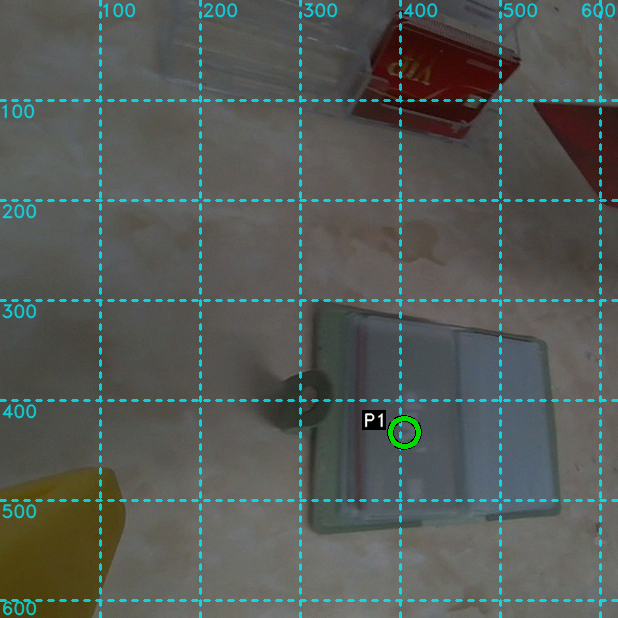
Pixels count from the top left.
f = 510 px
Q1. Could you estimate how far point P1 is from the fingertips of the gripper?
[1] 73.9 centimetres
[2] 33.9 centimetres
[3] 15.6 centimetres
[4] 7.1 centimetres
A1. [3]

